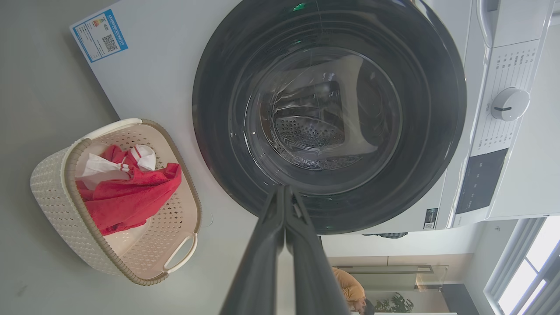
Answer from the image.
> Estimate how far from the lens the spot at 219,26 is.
About 26.1 cm.
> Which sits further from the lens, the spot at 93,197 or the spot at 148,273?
The spot at 148,273.
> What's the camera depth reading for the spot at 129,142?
About 33.5 cm.
